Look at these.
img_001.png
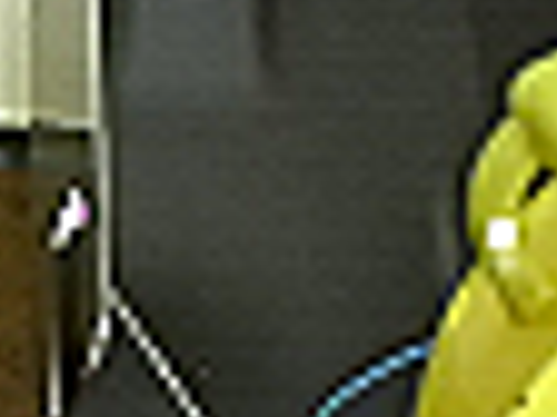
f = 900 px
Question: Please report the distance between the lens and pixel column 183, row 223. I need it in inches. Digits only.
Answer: 18.1

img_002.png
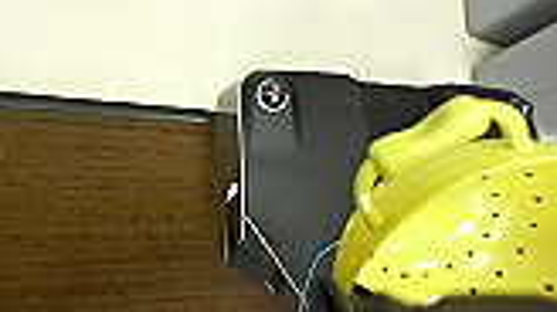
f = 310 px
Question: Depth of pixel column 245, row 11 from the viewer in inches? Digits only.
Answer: 34.3

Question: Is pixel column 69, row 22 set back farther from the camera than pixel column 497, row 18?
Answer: No.

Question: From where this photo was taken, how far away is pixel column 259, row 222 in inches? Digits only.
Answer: 17.3

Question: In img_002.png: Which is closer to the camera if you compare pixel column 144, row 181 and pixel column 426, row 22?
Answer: pixel column 144, row 181

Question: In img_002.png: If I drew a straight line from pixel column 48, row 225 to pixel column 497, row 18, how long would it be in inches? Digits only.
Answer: 54.5

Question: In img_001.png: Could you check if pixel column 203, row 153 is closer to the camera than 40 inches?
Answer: Yes.

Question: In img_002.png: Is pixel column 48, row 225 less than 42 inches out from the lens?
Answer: Yes.

